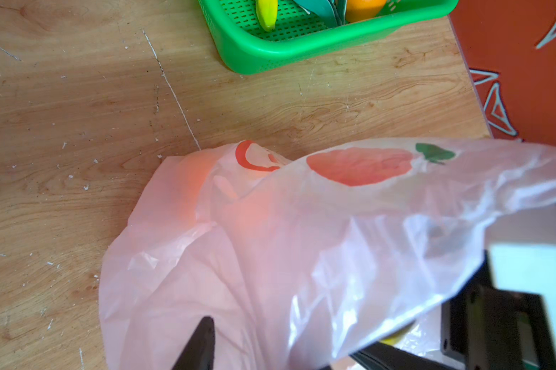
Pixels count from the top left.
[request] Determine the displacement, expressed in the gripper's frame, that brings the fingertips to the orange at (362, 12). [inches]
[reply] Move the gripper 6.6 in right, 6.0 in up and 14.3 in forward.
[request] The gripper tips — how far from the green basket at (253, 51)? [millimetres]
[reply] 216 mm.
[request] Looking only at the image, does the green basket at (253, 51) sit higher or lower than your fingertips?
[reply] In the image, the green basket at (253, 51) appears higher than the fingertips.
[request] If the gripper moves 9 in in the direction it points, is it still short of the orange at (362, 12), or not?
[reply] Yes.
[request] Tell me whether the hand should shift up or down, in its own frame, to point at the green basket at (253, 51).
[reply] The gripper should go up.
